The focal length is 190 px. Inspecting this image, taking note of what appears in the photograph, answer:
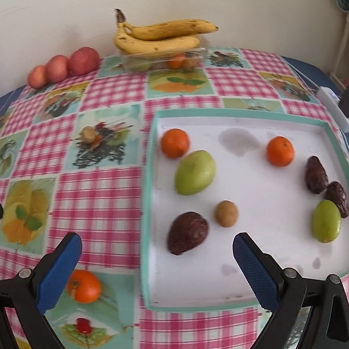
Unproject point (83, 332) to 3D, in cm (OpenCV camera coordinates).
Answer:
(-9.2, 17.1, 12.4)

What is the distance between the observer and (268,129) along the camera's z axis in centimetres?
25.1

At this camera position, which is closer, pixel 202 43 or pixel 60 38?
pixel 202 43

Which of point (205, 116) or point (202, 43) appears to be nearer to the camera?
point (205, 116)

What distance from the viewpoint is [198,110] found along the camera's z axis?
23.7 centimetres

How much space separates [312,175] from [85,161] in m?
0.304

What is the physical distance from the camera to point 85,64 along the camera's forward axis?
13.59 inches

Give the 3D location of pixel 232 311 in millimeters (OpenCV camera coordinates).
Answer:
(63, 136, 142)

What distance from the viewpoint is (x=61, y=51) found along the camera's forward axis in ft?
1.205

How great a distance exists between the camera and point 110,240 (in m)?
0.184

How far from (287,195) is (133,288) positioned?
0.681 ft

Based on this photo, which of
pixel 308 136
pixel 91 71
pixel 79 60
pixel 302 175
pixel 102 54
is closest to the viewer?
pixel 302 175

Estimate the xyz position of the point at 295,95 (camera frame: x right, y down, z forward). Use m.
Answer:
(0.247, -0.159, 0.289)

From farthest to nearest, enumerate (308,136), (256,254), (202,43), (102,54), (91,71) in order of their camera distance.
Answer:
1. (102,54)
2. (91,71)
3. (202,43)
4. (308,136)
5. (256,254)

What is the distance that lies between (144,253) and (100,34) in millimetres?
516

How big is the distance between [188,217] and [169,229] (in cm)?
2.2

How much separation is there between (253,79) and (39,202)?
44.0 centimetres

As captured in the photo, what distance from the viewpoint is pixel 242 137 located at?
0.802 ft

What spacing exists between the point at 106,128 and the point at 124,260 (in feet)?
0.640

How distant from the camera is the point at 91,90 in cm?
32.0

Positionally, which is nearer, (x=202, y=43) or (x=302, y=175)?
(x=302, y=175)

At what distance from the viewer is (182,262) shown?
17.0cm

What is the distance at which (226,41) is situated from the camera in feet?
1.293
